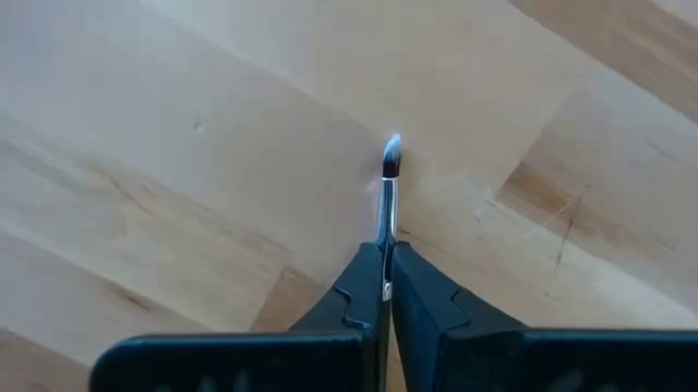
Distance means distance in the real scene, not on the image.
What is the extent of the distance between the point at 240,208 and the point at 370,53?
1.89 inches

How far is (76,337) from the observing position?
10.8 cm

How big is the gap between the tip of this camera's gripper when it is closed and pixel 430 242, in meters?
0.022

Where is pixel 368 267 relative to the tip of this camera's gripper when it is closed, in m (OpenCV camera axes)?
(-0.007, -0.002, -0.025)

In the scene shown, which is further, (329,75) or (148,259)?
(148,259)

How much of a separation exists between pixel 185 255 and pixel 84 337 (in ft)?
0.158

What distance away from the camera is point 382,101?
0.078 metres

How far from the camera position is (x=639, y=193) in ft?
0.275

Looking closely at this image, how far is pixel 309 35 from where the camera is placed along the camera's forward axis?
0.073m

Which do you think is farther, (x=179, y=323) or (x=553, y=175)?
(x=179, y=323)

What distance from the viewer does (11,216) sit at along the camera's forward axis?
9.2cm

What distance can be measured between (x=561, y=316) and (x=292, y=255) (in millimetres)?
77

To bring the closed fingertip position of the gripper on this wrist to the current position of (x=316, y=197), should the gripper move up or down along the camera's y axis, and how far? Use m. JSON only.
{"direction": "up", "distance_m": 0.019}

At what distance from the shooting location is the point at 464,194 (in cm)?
8.5

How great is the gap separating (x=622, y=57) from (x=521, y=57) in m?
0.021

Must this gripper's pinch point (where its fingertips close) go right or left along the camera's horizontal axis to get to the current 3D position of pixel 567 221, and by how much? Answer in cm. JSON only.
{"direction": "right", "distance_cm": 4.2}

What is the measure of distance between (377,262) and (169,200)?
0.179 ft

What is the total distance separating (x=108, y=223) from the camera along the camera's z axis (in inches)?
3.62

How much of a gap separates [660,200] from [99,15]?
13.3cm

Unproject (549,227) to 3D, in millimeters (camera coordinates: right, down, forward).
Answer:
(48, 7, 88)

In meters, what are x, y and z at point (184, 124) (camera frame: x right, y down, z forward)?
(-0.039, -0.017, 0.081)

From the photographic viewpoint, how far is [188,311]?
10.2cm

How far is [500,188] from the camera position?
8.5 cm

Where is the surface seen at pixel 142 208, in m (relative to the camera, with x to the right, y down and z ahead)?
(-0.054, 0.003, 0.090)
